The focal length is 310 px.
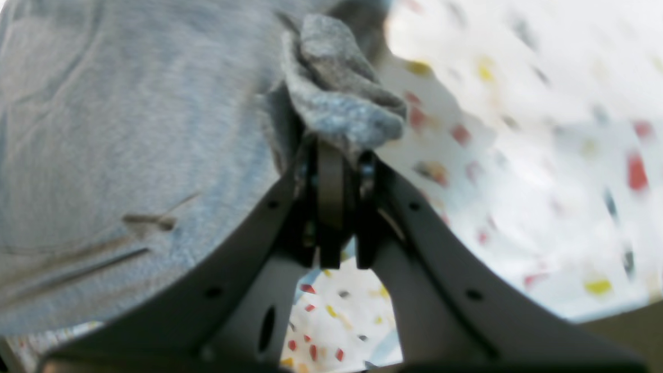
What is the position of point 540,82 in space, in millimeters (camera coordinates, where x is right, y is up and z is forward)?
(107, 53, 152)

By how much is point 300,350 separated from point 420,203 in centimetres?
24.1

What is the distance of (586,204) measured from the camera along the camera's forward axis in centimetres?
15.8

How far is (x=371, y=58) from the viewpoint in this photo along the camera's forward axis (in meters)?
0.181

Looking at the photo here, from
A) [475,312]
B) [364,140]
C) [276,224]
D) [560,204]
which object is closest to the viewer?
[475,312]

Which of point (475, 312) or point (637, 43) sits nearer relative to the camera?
point (475, 312)

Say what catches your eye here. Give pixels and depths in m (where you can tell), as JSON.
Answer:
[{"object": "shirt", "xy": [123, 121]}, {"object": "table", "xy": [545, 121], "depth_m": 0.156}]

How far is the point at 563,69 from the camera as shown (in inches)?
5.76

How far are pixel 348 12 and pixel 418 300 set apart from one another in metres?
0.166

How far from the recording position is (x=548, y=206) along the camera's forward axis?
0.166 metres

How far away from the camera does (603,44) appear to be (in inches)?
5.40

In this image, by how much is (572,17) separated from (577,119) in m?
0.049

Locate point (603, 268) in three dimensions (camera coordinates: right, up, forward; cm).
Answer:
(14.9, -4.5, 16.2)

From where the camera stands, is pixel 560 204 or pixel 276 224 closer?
pixel 276 224

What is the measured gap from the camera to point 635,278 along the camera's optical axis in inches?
6.19

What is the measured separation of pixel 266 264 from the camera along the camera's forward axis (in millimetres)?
67

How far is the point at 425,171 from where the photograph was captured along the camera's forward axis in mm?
188

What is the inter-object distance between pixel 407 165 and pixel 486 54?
73 millimetres
